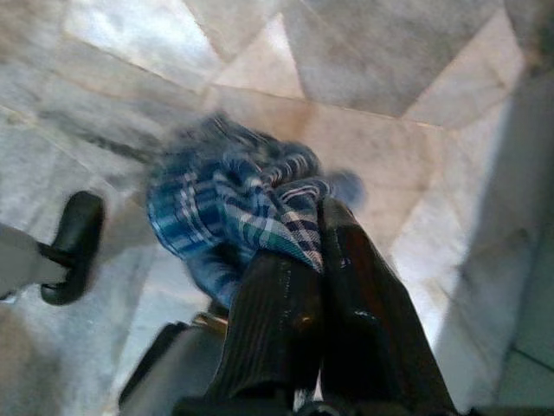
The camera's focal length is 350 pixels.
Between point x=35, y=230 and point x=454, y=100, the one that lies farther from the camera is point x=454, y=100.
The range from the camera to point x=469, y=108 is 71.0 centimeters.
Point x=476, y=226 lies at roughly 71.1 centimeters from the camera.
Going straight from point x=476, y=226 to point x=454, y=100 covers 26.0 centimeters.
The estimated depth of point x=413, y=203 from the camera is 69.1 centimeters.
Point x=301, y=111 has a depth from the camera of 66.7 centimeters.
